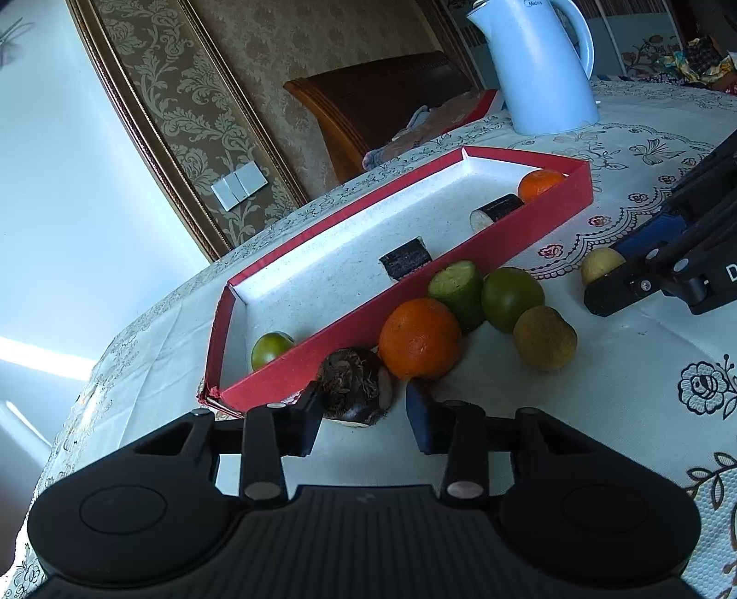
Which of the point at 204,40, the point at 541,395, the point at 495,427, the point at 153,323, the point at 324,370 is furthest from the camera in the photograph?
the point at 204,40

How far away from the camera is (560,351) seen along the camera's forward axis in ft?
0.435

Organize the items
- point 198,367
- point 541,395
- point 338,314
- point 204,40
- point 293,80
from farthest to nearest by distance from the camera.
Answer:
point 293,80, point 204,40, point 198,367, point 338,314, point 541,395

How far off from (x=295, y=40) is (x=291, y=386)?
1519mm

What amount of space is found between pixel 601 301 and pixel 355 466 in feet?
0.471

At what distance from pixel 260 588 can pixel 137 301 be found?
3.084 feet

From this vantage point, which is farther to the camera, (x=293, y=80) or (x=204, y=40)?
(x=293, y=80)

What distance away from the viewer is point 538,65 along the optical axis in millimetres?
350

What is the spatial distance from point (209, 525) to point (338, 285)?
0.873 ft

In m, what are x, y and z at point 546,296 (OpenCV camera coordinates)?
(0.106, -0.006, 0.181)

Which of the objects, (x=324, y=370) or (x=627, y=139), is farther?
(x=627, y=139)

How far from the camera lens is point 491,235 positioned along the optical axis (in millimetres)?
203

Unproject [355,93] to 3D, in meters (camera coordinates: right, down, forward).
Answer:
(-0.038, -0.896, 1.248)

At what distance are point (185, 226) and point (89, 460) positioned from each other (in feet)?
2.252

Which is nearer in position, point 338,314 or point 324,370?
point 324,370

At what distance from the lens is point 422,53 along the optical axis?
1856 millimetres

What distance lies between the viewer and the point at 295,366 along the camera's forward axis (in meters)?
0.198

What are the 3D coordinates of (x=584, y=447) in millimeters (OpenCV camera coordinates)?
(56, 35, 69)

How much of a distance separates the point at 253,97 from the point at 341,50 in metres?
0.662

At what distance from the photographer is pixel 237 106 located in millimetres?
904

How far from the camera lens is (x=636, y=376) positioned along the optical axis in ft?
0.373

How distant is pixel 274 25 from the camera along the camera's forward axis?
3.391ft

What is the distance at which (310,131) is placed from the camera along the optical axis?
3.908 ft
